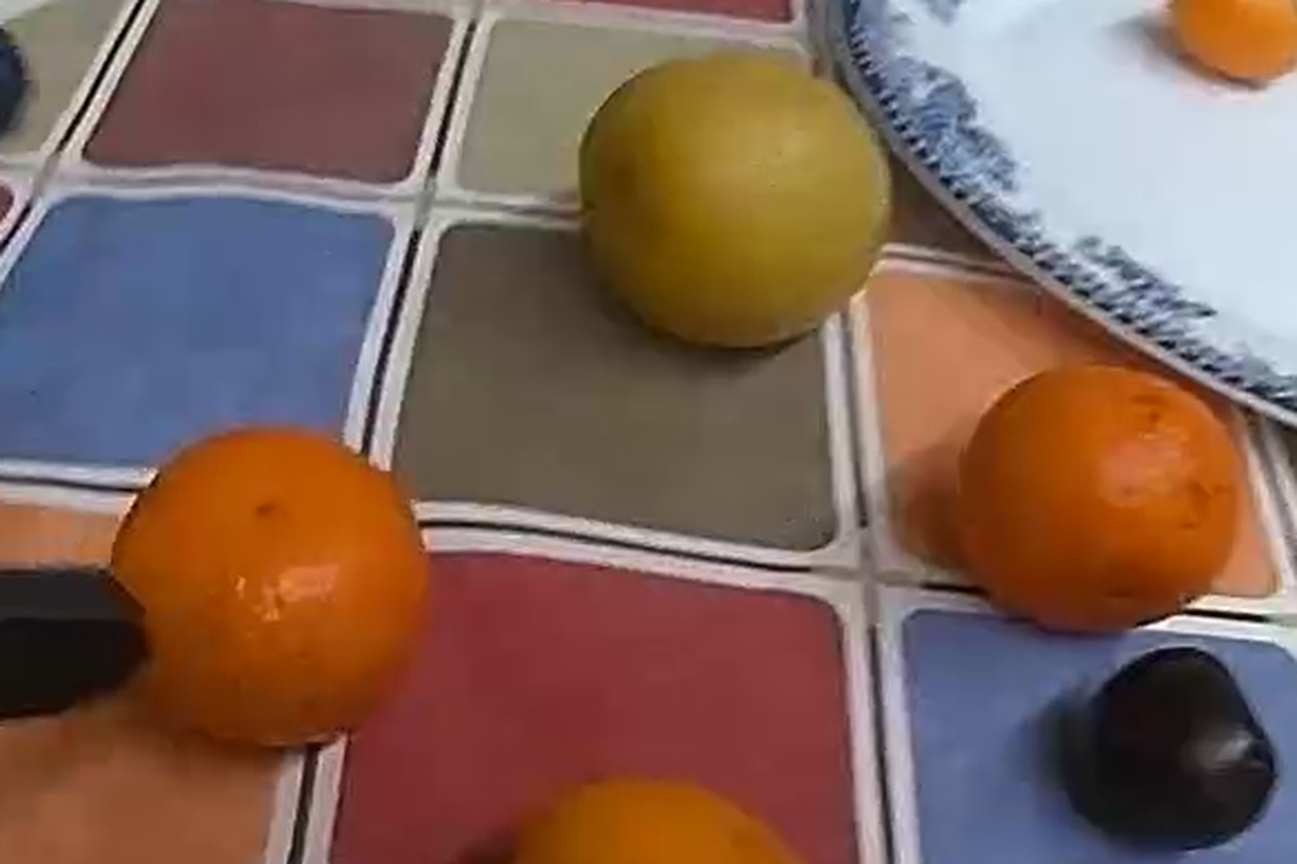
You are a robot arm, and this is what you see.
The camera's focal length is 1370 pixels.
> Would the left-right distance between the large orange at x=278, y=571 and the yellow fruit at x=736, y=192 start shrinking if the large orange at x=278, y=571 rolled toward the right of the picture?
Yes.
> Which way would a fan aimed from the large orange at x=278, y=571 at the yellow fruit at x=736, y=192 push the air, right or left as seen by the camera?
Right.
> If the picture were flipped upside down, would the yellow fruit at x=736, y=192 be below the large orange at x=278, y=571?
Yes.
